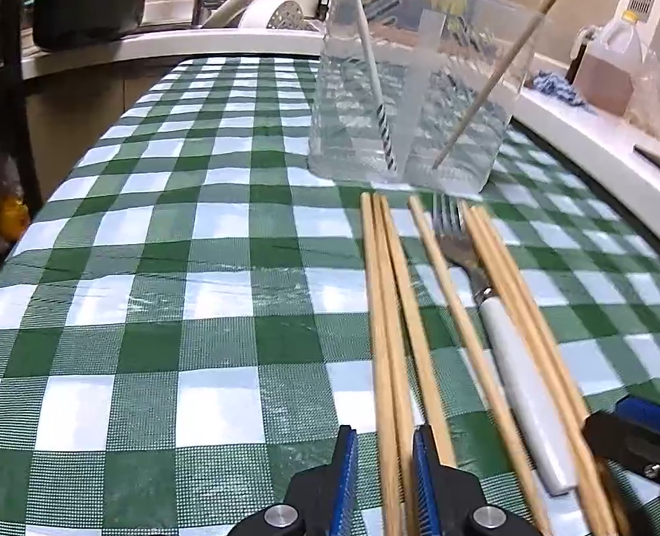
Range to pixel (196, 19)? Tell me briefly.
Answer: Around 91.3 centimetres.
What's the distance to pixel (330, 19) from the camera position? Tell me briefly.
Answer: I'd say 22.8 centimetres.
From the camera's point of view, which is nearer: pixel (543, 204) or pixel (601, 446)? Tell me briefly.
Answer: Pixel (601, 446) is in front.
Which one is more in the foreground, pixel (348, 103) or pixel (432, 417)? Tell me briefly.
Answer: That would be pixel (432, 417).
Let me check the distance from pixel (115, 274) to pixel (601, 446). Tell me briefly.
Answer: My estimate is 22.7 centimetres.
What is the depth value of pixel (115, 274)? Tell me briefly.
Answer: Approximately 18.4 centimetres.
